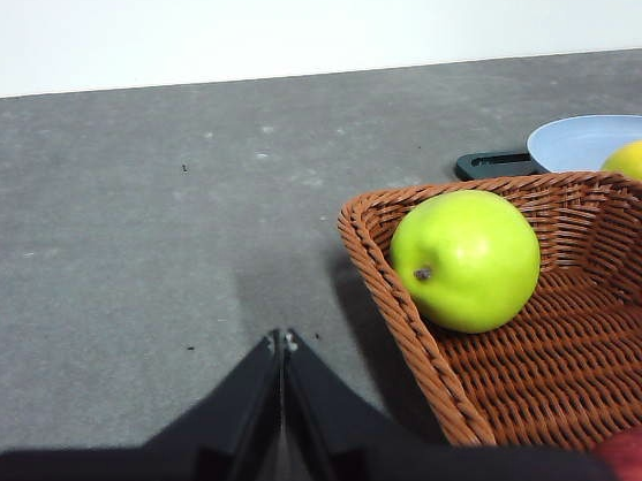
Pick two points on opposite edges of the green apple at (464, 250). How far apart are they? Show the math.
Real size ≈ 7.1 cm
Edge pixels: (432, 197), (506, 321)
Apparent size = √((506 - 432)² + (321 - 197)²) = 144 px
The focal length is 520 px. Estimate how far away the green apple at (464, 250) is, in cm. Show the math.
Distance = focal length × real size / apparent size = 520 × 7.1 / 144 = 25.6 cm
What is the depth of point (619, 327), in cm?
29.0
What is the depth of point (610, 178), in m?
0.327
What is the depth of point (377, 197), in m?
0.315
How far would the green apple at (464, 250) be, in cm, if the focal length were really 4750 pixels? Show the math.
Distance = focal length × real size / apparent size = 4750 × 7.1 / 144 = 234.2 cm
